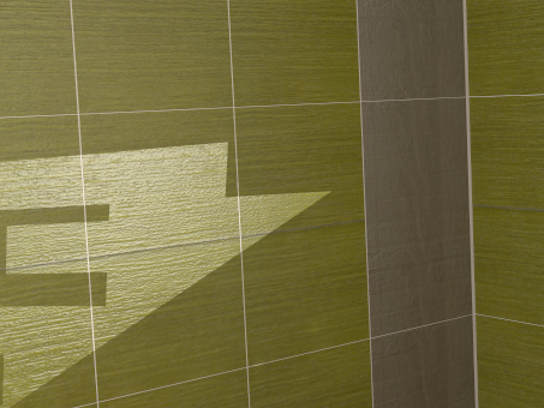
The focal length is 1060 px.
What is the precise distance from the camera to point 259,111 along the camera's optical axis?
3448mm

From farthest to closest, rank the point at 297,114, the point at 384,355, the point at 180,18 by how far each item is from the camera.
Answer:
the point at 384,355 > the point at 297,114 > the point at 180,18

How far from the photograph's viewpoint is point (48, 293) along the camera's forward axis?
307 cm

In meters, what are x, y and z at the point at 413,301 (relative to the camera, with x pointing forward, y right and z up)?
(3.88, 0.52, -0.36)

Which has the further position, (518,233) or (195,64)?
(518,233)

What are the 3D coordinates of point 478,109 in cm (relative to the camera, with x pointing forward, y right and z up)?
(395, 78, 36)

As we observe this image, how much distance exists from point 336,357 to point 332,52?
41.3 inches

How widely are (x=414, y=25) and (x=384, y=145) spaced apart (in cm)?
45

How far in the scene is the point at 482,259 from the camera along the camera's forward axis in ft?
13.2

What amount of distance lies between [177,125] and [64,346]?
730 mm

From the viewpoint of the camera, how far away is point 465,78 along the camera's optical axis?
3.98 metres

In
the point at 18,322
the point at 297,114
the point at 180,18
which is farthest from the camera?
the point at 297,114

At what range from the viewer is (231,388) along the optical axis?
3.44 meters

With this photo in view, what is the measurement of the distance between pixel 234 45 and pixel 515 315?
4.80ft

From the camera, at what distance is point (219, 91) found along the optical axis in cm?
336

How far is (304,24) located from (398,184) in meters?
0.68

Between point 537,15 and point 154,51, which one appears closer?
point 154,51

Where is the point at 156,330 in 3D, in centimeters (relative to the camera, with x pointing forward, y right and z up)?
(328, -34, -38)

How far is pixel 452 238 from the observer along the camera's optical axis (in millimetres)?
3979

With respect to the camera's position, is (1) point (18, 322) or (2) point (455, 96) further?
(2) point (455, 96)

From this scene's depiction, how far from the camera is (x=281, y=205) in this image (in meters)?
3.52

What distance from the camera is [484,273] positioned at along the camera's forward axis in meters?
4.01

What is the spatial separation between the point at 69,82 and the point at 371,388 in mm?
1535
